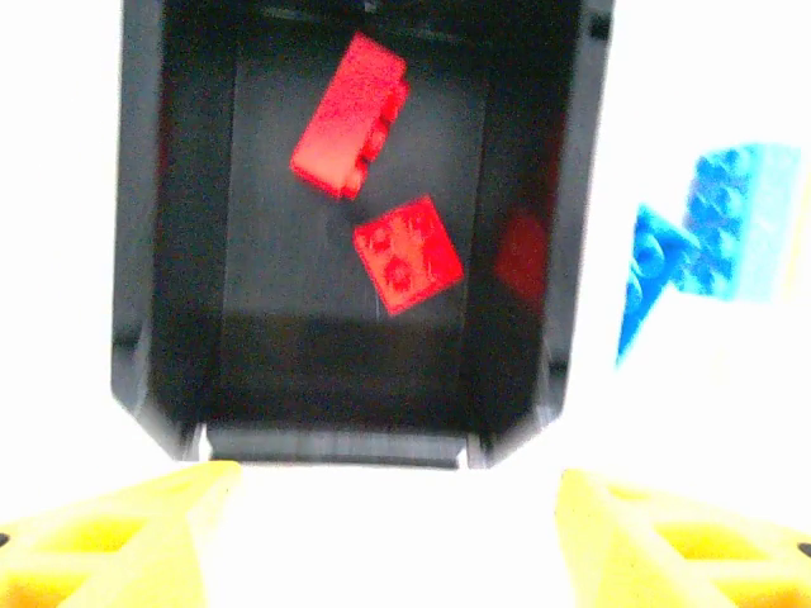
Input: my fingertips and the blue brick located at x=741, y=193, less than 300 mm apart?
Output: yep
Input: Distance between end-effector fingertips and the black bin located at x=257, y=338?
Output: roughly 124 mm
